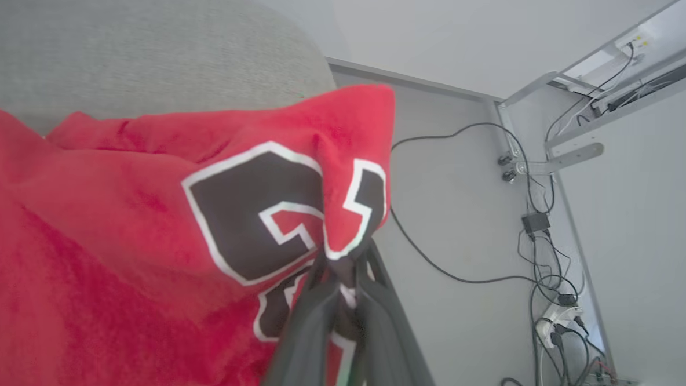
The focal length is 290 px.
For the metal frame leg @ (577, 155) and the power strip @ (544, 332), how much farther from the camera is the first? Tell me briefly.
Answer:
20.9 centimeters, approximately.
What's the distance from my viewpoint to the spot at pixel (563, 149)? Tell me briefly.
Answer:
That's 115.7 centimeters.
Say how much deeper the spot at pixel (449, 348) sits than the spot at pixel (259, 76). Tell me briefly.
Answer:
46.6 centimeters, approximately.
49 centimeters — is the spot at pixel (496, 181) closer than that to the camera? Return a boolean.
Answer:
False
From where the camera is, is the spot at pixel (459, 223) the more distant one compared to the spot at pixel (498, 108)? Return a boolean.
Answer:
False
Along the viewing direction, how far away is the spot at pixel (476, 87)? Tell me briefly.
Answer:
Estimated at 107.0 centimeters.
